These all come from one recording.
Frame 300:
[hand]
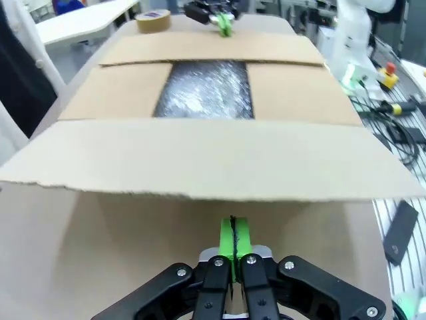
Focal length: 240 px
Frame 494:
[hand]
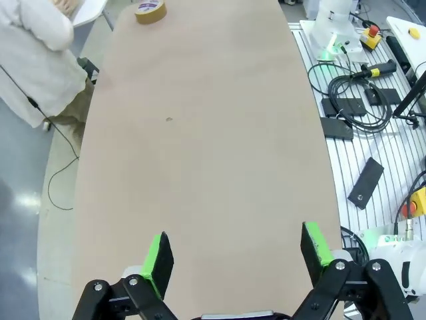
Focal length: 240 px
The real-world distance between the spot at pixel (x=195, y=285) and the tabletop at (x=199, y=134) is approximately 0.320 metres.
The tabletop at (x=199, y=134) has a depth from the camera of 0.538 metres.
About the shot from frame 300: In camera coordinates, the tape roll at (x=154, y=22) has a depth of 0.630 metres.
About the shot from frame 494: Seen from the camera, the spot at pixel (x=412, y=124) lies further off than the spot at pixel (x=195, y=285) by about 0.198 metres.
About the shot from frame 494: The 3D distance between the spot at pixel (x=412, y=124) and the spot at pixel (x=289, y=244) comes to 0.651 metres.
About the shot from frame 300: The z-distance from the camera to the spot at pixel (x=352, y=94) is 0.661 metres.
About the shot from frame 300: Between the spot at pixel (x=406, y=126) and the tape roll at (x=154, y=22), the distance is 0.853 metres.
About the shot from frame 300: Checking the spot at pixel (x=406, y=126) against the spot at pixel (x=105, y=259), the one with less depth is the spot at pixel (x=105, y=259).
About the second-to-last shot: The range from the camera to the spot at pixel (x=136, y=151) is 0.169 metres.
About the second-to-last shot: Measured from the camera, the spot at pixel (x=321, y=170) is 0.146 metres away.
